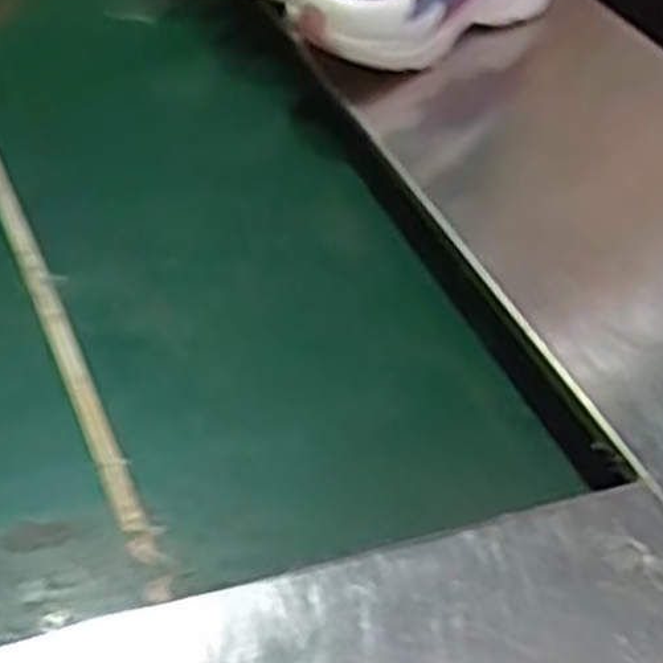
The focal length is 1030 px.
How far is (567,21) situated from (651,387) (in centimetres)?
46.3

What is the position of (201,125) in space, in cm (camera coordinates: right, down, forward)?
(-9.8, -15.6, 76.7)

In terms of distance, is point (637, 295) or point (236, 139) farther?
point (236, 139)

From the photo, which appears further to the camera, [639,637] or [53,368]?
[53,368]

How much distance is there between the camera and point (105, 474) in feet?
1.605

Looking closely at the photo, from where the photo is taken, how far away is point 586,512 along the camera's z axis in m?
0.470

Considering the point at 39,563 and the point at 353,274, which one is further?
the point at 353,274

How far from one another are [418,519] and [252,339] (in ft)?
0.440

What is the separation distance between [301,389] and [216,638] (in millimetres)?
171

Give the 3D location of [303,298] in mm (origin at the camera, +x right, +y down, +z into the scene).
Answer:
(-16, -19, 588)

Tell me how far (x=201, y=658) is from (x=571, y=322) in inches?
11.14

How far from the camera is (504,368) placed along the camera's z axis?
580 mm

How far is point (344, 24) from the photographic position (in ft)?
2.312

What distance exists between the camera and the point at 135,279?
23.97 inches

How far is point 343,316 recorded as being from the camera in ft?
1.904

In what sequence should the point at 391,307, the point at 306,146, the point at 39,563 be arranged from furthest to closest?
the point at 306,146 > the point at 391,307 > the point at 39,563

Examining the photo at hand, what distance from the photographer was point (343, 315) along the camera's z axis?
0.580 metres

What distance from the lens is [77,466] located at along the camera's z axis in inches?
19.38

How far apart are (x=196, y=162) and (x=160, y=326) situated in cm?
20.2

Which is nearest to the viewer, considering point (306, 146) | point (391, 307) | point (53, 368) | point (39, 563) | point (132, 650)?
point (132, 650)

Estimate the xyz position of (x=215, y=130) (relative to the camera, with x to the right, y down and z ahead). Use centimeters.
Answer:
(-8.7, -15.1, 76.4)

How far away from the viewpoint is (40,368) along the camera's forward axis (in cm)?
53.9

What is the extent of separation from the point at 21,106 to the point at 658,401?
50.2 centimetres
